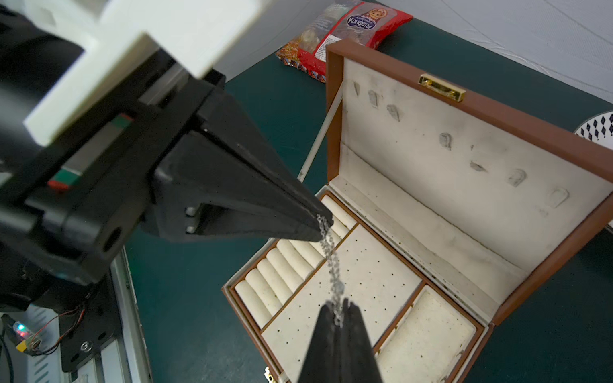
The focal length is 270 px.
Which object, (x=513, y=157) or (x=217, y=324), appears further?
(x=217, y=324)

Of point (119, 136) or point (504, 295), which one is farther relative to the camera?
point (504, 295)

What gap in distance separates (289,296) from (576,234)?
0.835 ft

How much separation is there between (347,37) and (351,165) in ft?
1.160

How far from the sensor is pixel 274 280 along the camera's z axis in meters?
0.320

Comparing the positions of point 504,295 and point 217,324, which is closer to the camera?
point 504,295

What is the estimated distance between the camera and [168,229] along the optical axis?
12.2 centimetres

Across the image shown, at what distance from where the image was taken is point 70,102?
0.247 feet

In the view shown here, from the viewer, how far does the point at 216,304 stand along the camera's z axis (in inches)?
15.36

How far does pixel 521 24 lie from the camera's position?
42.2 centimetres

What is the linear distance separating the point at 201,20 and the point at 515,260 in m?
0.281

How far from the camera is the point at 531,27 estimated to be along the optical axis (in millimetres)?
413

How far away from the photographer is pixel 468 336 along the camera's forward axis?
0.252 metres

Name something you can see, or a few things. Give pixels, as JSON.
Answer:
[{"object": "silvery jewelry chain", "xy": [332, 262]}]

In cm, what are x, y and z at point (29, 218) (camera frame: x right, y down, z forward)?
(-7.4, 0.6, 8.2)

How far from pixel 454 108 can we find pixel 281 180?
15.2 centimetres

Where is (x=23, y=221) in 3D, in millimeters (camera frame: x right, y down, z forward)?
(-74, 7, 81)

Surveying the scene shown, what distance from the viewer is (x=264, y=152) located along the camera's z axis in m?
0.116
